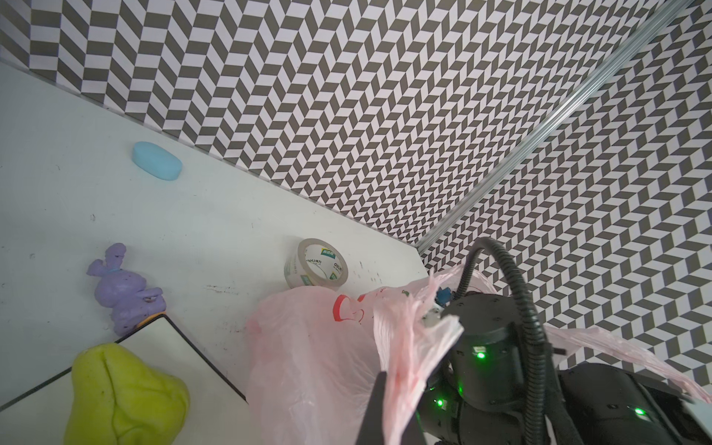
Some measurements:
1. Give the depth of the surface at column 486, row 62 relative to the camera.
about 546 mm
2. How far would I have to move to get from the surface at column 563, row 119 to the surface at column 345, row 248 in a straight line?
about 681 mm
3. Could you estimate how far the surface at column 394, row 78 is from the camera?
about 519 mm
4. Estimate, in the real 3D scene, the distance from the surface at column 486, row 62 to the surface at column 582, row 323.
about 599 mm
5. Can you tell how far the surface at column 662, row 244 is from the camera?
about 515 mm
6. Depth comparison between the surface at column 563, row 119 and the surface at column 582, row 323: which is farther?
the surface at column 563, row 119
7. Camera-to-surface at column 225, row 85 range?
about 443 mm
